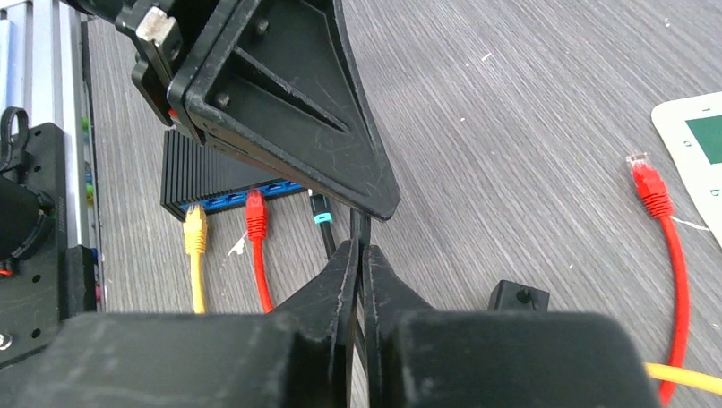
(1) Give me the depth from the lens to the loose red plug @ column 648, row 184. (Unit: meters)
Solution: 0.236 meters
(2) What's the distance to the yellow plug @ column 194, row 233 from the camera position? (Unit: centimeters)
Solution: 26.1 centimeters
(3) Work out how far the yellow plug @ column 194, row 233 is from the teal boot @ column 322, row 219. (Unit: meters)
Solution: 0.088 meters
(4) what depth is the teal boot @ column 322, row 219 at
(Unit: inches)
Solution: 10.0 inches
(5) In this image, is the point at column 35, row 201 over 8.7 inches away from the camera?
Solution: yes
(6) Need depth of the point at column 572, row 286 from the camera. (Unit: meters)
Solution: 0.229 meters
